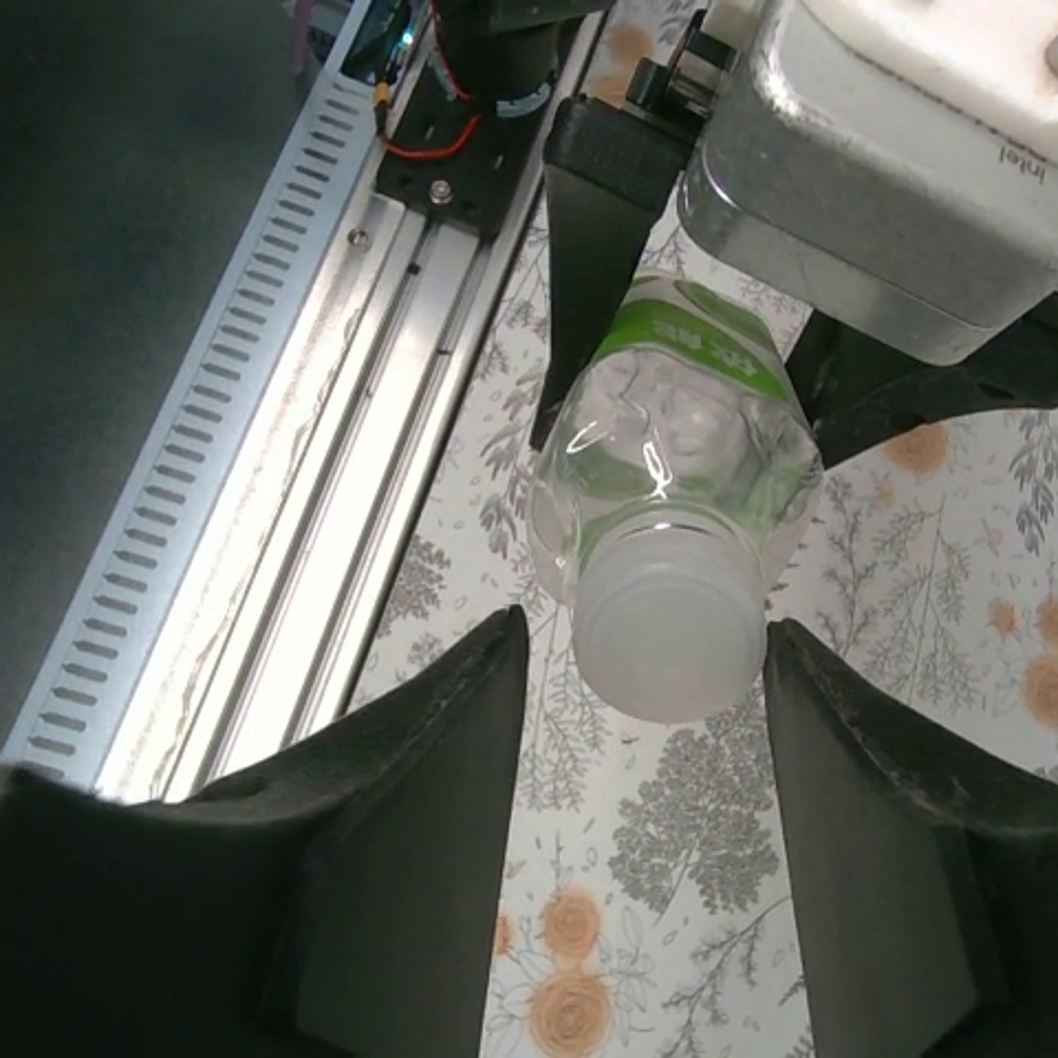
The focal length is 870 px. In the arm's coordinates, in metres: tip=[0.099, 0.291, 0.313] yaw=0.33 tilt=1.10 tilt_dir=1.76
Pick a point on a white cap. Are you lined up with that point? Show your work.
White cap: pixel (666, 616)
Spot straight below the gripper: (644, 637)
Offset right in the picture ≈ 0.001 m
Offset up in the picture ≈ 0.002 m
Picture right, in the arm's axes = (cos(yaw), sin(yaw)) = (cos(0.33), sin(0.33)) = (0.946, 0.324)
Picture up, in the arm's axes = (-sin(yaw), cos(yaw)) = (-0.324, 0.946)
Move = offset right × picture right + offset up × picture up = 0.001 × (0.946, 0.324) + 0.002 × (-0.324, 0.946) = (0.000, 0.002) m
Goal = tip + move = (0.099, 0.291) + (0.000, 0.002) = (0.099, 0.293) m
Length of the move = √(0.000² + 0.002²) = 0.002 m
Lined up (within 0.02 m)? 0.002 < 0.02, so yes
